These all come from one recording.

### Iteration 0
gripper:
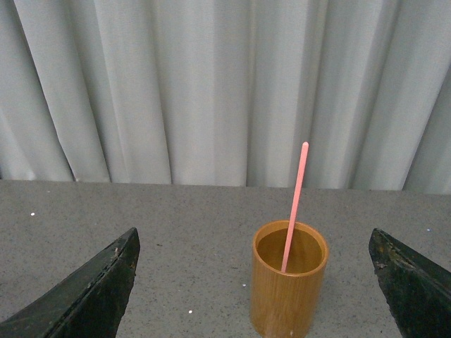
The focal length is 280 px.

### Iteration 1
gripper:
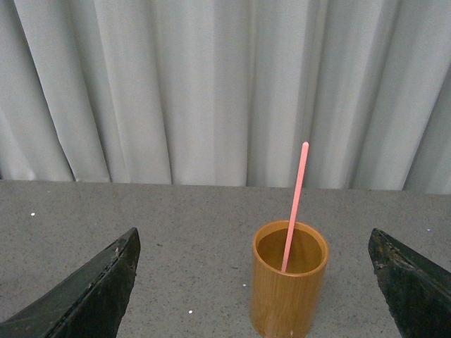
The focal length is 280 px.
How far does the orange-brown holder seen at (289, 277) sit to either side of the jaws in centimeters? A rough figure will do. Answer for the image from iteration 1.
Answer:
5 cm to the right.
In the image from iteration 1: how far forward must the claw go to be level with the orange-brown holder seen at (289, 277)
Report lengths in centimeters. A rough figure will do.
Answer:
11 cm.
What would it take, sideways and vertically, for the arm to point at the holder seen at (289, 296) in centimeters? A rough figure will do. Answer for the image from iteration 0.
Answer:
6 cm to the right, 18 cm down.
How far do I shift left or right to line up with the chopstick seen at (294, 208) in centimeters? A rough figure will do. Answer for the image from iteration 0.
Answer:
7 cm to the right.
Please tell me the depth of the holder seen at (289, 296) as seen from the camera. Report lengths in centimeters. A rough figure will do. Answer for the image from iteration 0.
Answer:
28 cm.
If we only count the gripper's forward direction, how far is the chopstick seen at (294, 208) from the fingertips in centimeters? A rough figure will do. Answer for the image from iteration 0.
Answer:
17 cm.
